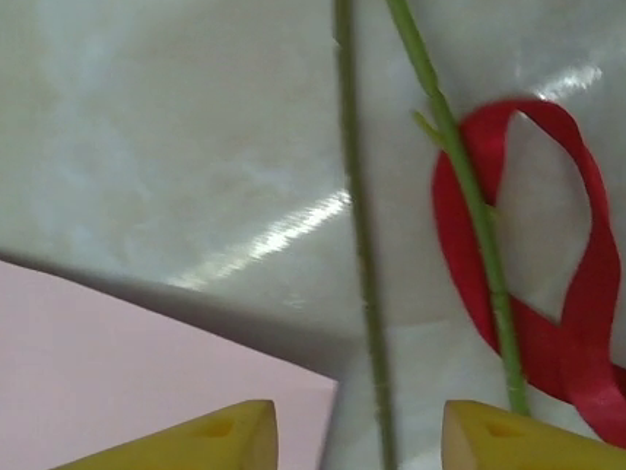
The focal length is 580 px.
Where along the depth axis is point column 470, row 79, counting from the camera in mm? 146 millimetres
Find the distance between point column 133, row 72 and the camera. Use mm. 167 millimetres
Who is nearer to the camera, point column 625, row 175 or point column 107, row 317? point column 625, row 175
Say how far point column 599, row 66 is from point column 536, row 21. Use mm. 20 millimetres
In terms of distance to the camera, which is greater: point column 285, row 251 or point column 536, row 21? point column 285, row 251
